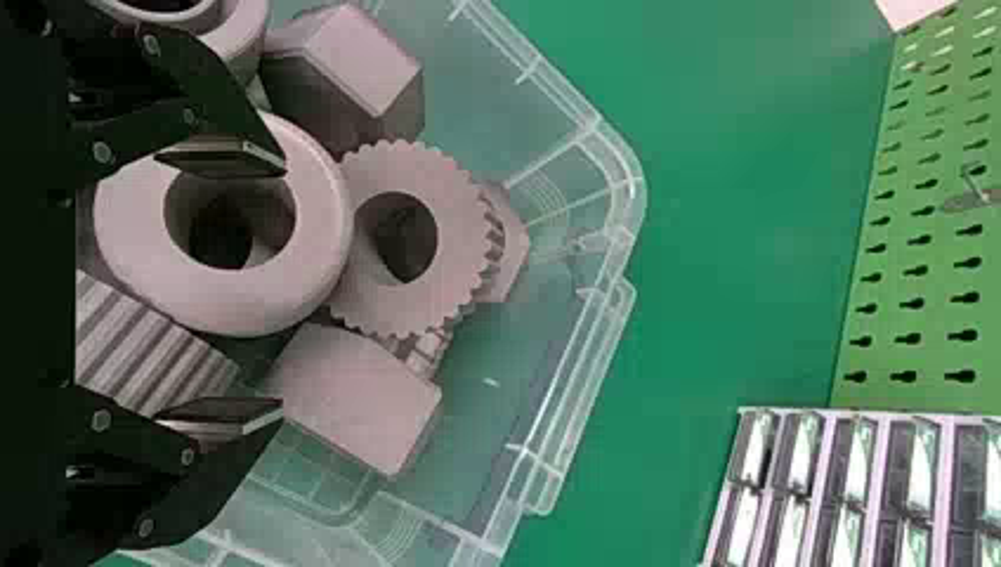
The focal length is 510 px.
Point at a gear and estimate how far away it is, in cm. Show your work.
Position in the image: (426, 183)
Endpoints: (409, 334), (428, 148)
Span in pixels = √((428 − 409)² + (334 − 148)²) = 187 px
Physical span ≈ 9.7 cm
Depth = focal length × physical span / span in pixels = 510 × 9.7 / 187 = 26.5 cm
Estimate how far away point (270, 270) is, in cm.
21.4
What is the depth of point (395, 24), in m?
0.287
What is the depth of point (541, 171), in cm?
33.6
